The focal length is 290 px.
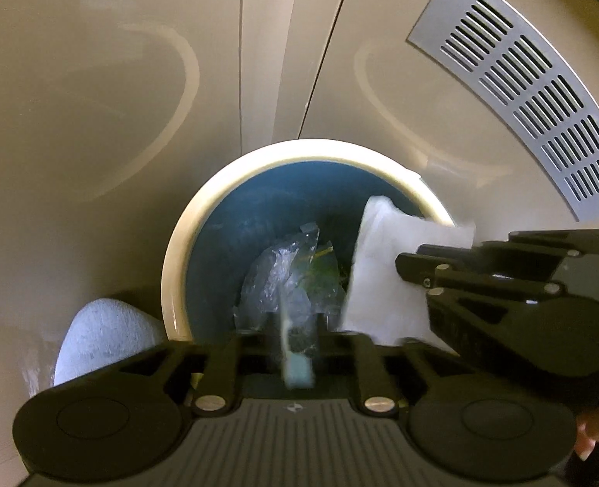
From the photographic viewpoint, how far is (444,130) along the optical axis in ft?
0.739

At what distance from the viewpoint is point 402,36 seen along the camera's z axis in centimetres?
16.8

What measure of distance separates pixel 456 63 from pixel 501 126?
0.208ft

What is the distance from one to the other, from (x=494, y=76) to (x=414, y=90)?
0.245 feet

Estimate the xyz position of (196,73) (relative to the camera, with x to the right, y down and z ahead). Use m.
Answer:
(-0.075, -0.125, 0.175)

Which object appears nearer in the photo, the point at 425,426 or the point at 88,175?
the point at 425,426

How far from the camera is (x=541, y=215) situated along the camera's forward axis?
0.692ft

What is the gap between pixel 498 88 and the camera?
153mm

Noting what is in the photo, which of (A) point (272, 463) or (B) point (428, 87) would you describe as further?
(B) point (428, 87)

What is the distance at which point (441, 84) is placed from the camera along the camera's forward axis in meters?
0.186

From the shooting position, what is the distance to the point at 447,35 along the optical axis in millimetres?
145

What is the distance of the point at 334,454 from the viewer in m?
0.044

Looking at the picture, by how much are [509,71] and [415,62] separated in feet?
0.253

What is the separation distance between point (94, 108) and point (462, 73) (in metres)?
0.249

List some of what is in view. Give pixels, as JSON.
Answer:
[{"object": "crumpled clear plastic wrapper", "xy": [284, 278]}, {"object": "toothbrush", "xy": [291, 359]}, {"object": "round trash bin", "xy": [175, 270]}]

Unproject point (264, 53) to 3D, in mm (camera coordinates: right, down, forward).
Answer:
(-32, -173, 220)

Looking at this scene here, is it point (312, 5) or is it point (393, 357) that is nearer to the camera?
point (393, 357)

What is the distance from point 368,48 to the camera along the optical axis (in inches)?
7.72
